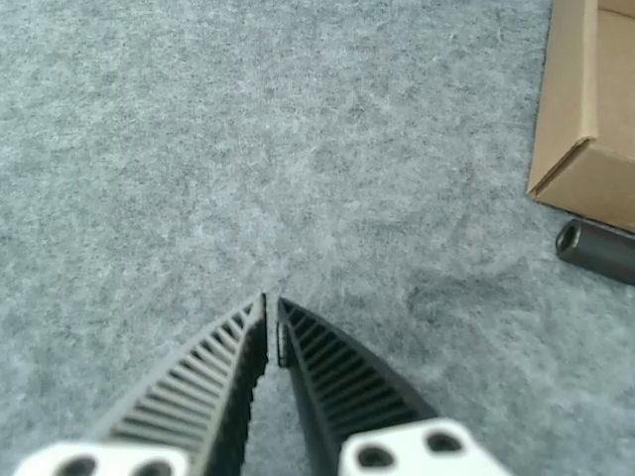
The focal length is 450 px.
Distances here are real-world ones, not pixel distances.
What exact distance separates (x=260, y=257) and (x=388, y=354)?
0.217ft

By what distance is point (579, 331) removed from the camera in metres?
0.178

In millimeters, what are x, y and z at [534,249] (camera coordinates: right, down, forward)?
(94, 3, 194)

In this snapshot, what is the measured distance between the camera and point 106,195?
20.1cm

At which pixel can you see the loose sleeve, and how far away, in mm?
[597, 251], 177 mm

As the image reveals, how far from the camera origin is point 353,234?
197 mm

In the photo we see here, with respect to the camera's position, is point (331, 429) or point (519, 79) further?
point (519, 79)

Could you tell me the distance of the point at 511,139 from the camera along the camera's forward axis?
225 millimetres

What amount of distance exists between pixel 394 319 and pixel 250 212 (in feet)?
0.257

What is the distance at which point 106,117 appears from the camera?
0.729 feet

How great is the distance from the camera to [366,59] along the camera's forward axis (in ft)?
0.815

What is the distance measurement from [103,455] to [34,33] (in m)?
0.263

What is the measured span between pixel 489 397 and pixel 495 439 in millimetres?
15

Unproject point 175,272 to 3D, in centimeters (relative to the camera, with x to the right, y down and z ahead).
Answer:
(-5.9, 1.2, 18.5)

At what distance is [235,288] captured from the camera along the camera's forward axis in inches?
7.05

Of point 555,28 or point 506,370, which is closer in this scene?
point 506,370

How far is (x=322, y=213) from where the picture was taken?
0.661ft

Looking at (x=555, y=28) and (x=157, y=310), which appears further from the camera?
(x=555, y=28)
